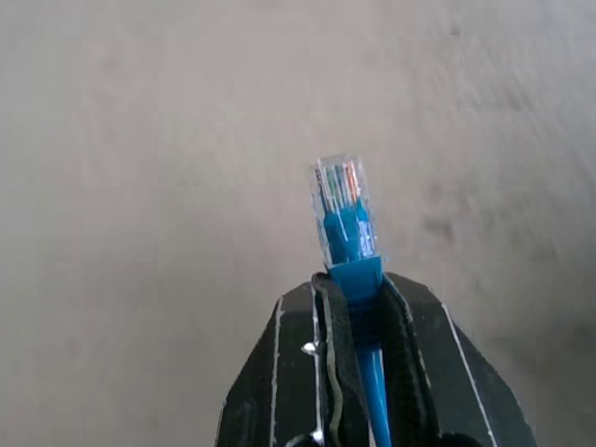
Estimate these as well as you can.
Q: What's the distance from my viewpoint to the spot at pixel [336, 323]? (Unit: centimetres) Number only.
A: 7.4
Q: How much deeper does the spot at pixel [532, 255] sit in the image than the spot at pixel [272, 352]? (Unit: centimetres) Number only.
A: 6.3
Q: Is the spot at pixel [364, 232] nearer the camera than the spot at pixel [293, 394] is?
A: No
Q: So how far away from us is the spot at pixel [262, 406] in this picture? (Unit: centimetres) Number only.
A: 6.0
